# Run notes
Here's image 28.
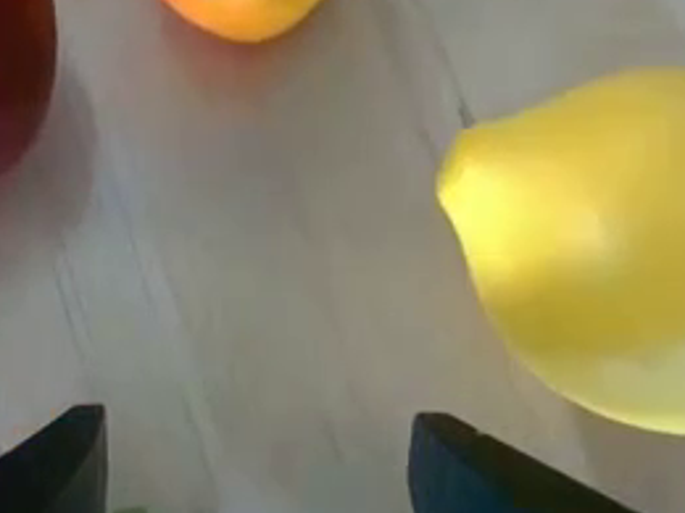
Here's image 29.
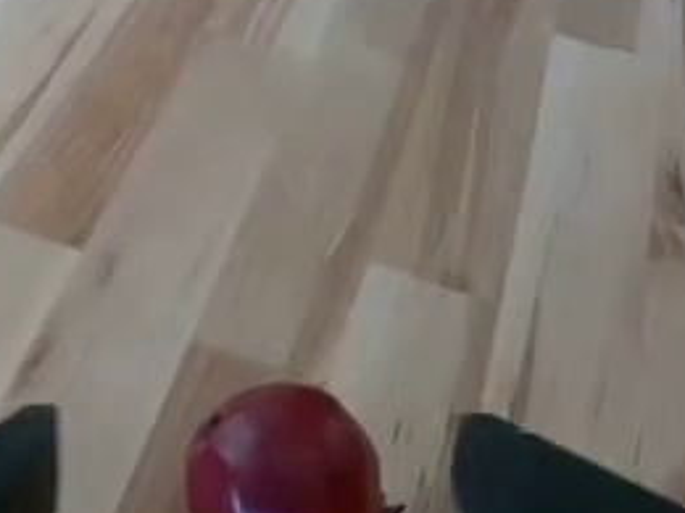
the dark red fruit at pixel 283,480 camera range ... 19.5 centimetres.
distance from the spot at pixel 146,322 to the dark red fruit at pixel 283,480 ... 8.4 centimetres.
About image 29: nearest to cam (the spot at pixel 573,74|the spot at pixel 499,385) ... The spot at pixel 499,385.
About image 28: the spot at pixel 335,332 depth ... 13.0 centimetres.
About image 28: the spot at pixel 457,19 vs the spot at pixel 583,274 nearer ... The spot at pixel 583,274.
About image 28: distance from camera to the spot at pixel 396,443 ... 12.7 centimetres.
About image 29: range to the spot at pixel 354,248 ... 29.0 centimetres.
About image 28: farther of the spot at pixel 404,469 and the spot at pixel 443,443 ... The spot at pixel 404,469.
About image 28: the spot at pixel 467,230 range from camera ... 11.1 centimetres.
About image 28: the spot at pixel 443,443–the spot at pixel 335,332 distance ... 3.7 centimetres.
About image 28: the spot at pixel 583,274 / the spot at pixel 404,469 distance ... 4.1 centimetres.
